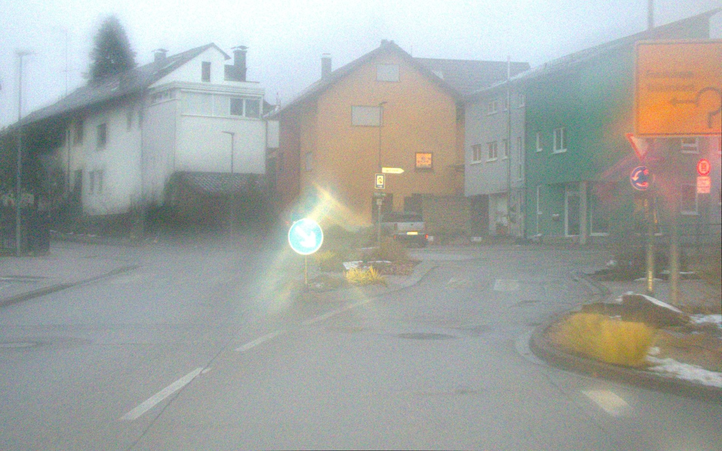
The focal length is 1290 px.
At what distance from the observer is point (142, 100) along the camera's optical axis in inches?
2554

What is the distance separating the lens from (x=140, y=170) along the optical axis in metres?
65.7

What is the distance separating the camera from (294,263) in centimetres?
2182

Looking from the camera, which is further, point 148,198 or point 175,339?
point 148,198

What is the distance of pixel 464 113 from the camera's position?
77649mm

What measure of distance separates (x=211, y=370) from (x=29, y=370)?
184 cm

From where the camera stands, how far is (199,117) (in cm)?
6073

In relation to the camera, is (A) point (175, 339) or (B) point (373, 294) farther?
(B) point (373, 294)

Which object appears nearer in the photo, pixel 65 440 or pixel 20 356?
pixel 65 440

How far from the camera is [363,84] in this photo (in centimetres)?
7642

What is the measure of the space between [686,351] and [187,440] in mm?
5836

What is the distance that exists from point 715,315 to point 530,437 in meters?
4.99

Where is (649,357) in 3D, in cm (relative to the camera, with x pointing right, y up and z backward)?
(275, -128, -1218)

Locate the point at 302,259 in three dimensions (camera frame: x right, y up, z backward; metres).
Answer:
(-0.95, -0.65, -21.88)

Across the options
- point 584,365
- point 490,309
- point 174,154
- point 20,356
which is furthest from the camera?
point 174,154

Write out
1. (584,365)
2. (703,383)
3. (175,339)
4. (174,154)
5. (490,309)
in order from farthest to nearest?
(174,154), (490,309), (175,339), (584,365), (703,383)

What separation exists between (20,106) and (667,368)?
101 ft

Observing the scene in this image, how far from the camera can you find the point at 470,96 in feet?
255

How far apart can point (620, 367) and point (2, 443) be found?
20.2 ft

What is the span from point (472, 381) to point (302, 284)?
33.6 ft

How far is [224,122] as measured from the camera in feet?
201

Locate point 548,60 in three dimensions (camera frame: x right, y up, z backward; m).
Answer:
(2.36, 1.98, -16.05)

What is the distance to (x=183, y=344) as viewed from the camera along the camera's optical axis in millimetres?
14467
